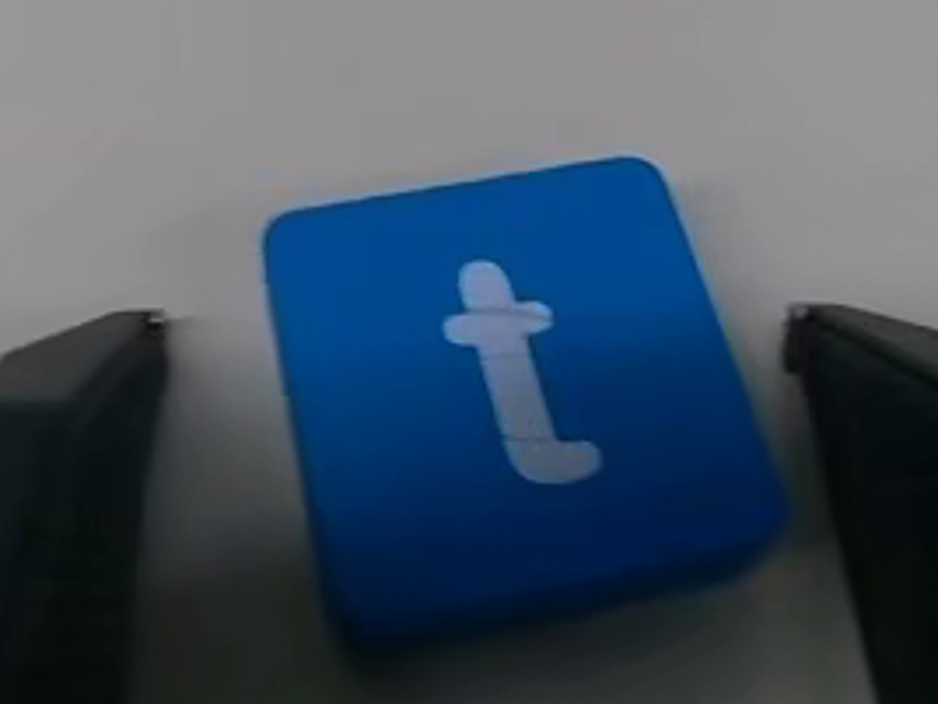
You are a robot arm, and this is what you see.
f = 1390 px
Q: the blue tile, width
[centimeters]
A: 3.1 centimetres
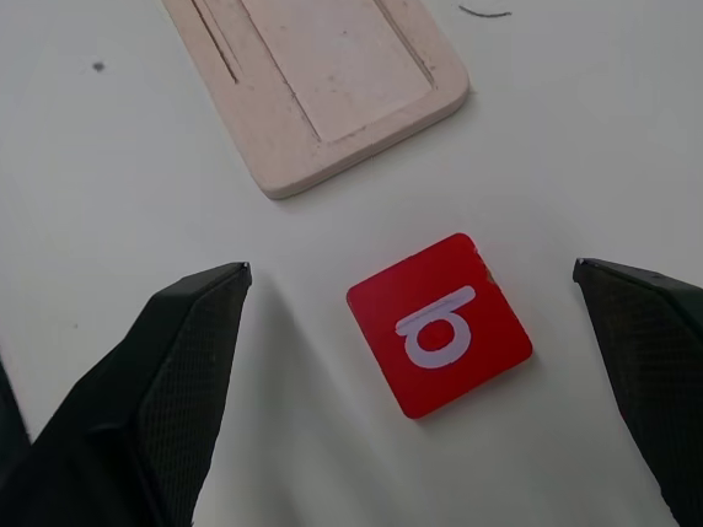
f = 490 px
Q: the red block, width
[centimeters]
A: 2.9 centimetres
